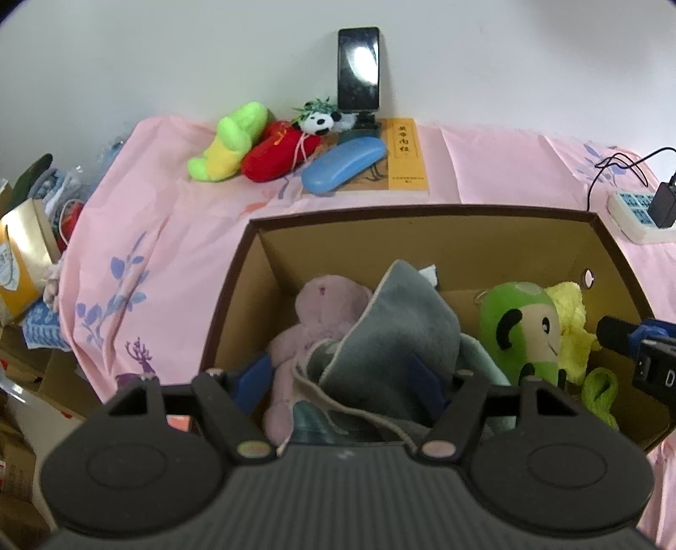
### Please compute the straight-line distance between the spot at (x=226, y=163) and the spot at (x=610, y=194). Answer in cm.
64.8 cm

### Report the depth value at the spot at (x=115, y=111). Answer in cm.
53.3 cm

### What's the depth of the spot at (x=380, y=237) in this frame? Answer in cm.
26.6 cm

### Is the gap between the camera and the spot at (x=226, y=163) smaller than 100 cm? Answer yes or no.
yes

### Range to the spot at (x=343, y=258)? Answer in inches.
11.2 in

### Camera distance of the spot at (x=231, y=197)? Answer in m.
0.475 m

